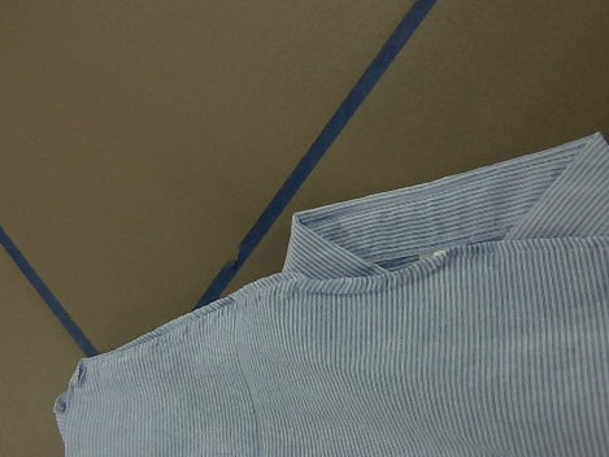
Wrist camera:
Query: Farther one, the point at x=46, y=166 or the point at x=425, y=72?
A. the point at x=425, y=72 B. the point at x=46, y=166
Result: B. the point at x=46, y=166
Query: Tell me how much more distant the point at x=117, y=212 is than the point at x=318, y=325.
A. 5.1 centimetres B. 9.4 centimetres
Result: B. 9.4 centimetres
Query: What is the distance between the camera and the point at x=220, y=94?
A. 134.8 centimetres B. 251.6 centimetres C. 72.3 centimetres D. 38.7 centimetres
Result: D. 38.7 centimetres
